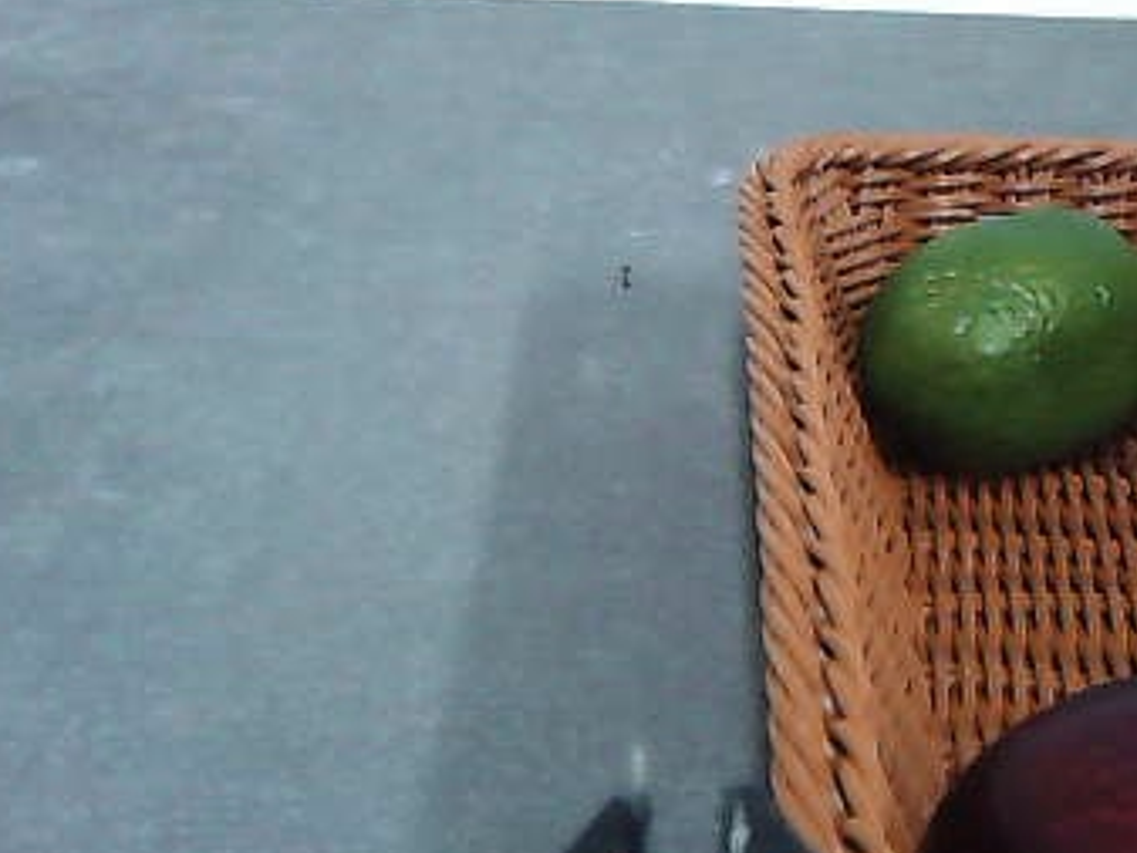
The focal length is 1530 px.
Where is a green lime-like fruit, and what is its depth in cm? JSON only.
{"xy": [1013, 338], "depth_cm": 32.9}
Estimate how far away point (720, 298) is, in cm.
46.3
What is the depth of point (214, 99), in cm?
59.1
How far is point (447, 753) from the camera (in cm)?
29.5
